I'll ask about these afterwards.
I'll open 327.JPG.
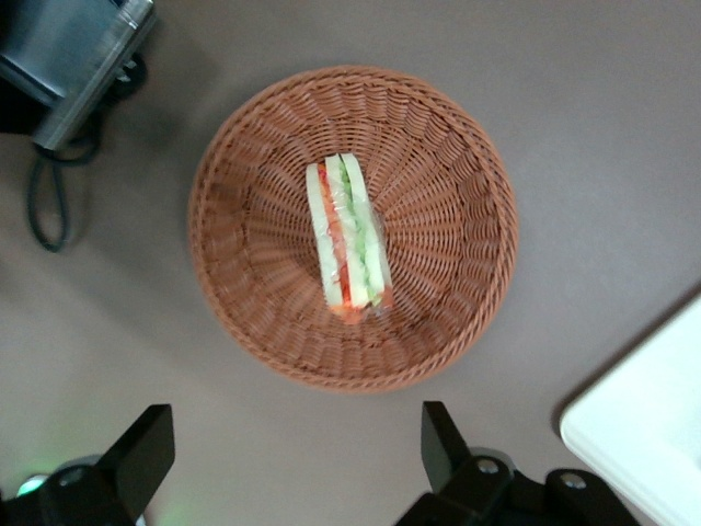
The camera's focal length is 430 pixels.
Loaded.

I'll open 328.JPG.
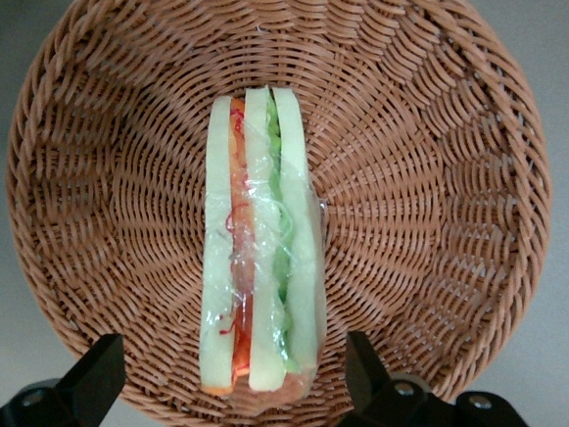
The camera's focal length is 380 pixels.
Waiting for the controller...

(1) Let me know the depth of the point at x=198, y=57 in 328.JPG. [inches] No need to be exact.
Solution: 9
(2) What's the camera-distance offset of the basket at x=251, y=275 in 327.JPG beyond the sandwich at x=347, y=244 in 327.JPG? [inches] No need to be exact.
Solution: 4
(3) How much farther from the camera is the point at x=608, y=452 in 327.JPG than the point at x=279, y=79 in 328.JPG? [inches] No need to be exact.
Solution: 9
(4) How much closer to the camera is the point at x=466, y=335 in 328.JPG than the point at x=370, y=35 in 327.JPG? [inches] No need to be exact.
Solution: 7
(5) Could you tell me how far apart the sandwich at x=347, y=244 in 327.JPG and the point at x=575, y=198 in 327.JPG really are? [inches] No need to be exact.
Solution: 9
